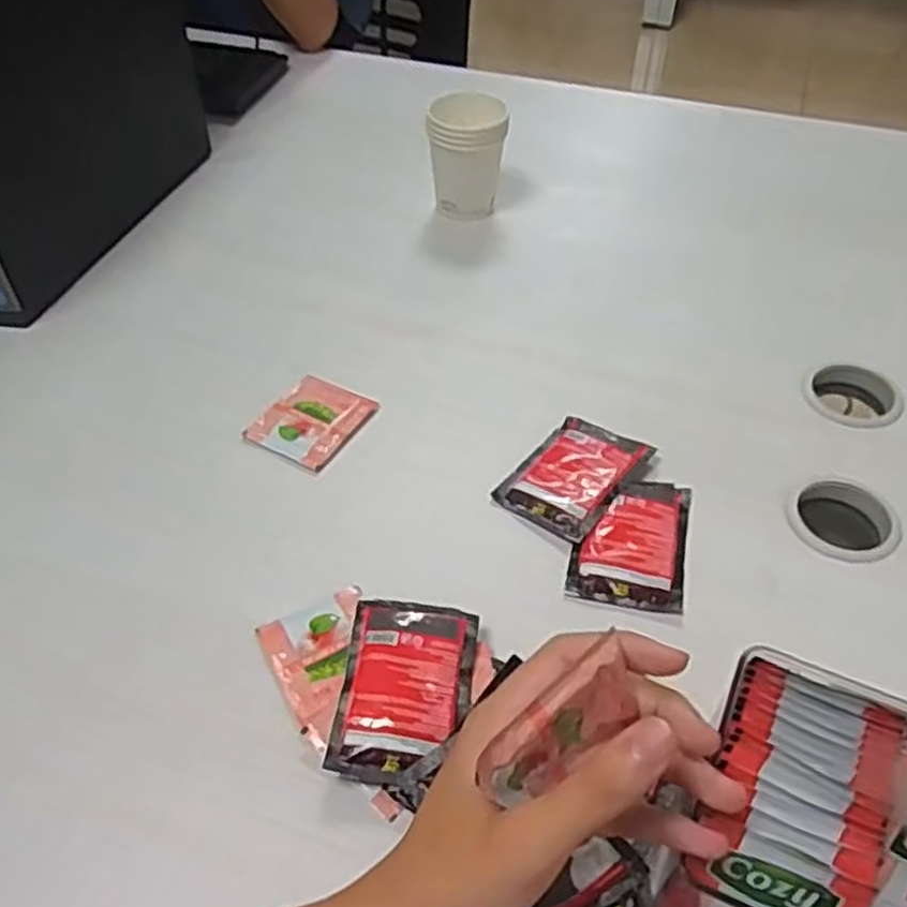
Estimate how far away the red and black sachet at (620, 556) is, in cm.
50.4
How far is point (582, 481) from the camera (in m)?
0.528
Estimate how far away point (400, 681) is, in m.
0.426
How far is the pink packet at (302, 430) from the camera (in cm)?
57.4
